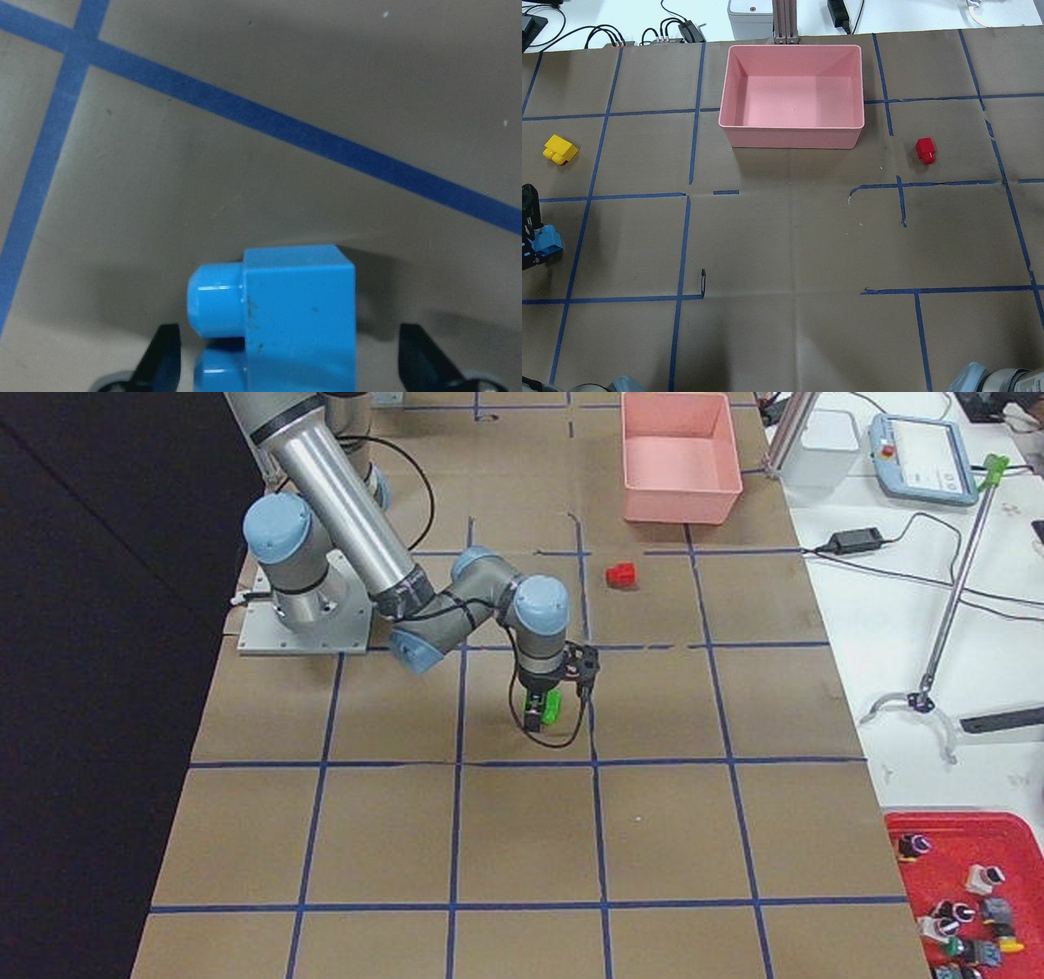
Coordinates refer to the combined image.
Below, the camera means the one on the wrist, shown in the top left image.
Tell me the gap between the fingertips and the brick near column 286, row 318. (in cm) Round it. Reply in plain English. Answer: The straight-line distance between the gripper tips and the brick near column 286, row 318 is 5 centimetres.
